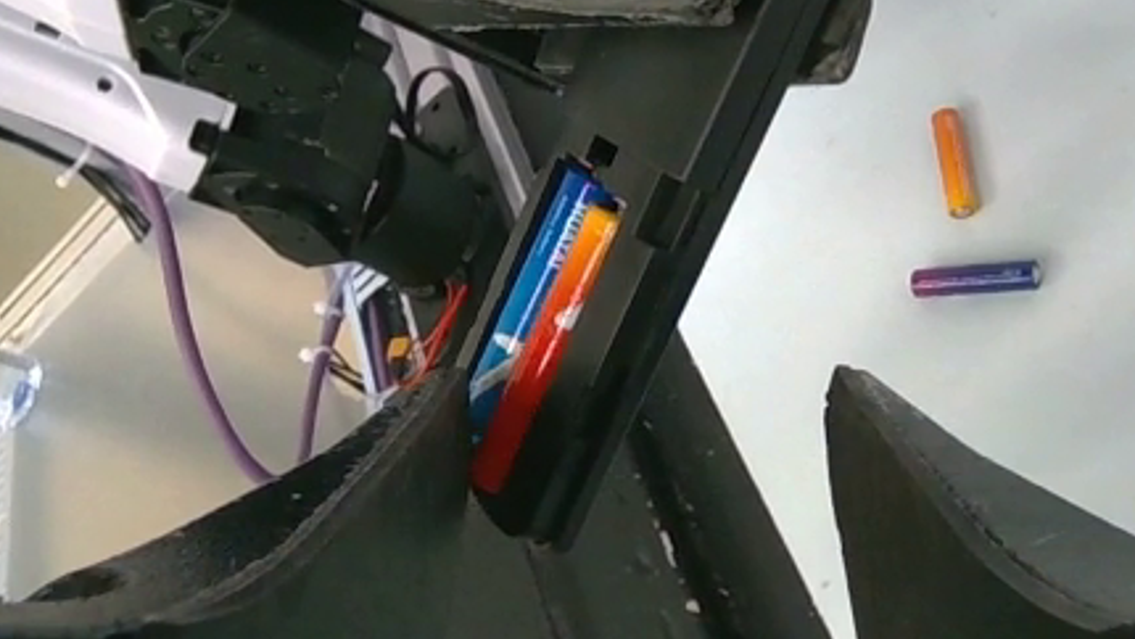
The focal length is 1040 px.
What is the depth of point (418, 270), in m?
0.487
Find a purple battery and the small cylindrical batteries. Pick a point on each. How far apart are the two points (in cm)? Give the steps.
Purple battery: pixel (977, 278), depth ≈ 35.1 cm
Small cylindrical batteries: pixel (542, 312), depth ≈ 14.5 cm
Gap across the image ≈ 12.5 cm
Depth gap = 35.1 − 14.5 = 20.6 cm
Distance = √(gap across the image² + depth gap²) = √(12.5² + 20.6²) = 24.1 cm
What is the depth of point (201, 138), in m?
0.387
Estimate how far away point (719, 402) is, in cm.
40.6
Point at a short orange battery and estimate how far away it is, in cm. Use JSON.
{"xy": [954, 165], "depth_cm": 37.4}
